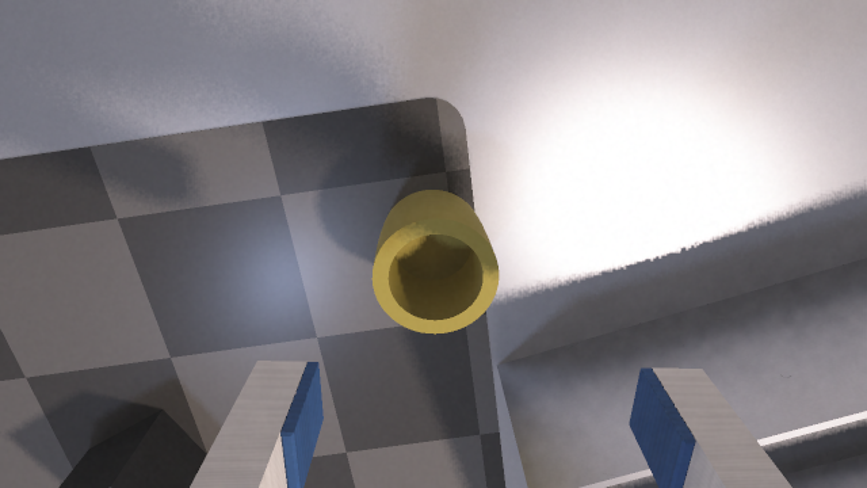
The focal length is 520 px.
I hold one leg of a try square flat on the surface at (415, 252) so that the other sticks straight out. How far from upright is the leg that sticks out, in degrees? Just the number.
0
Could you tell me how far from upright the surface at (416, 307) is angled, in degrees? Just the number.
0
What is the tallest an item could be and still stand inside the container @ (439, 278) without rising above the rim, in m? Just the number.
0.027
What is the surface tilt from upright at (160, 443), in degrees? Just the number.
0
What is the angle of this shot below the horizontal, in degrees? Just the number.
68
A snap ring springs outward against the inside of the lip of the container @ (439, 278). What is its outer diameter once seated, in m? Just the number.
0.028
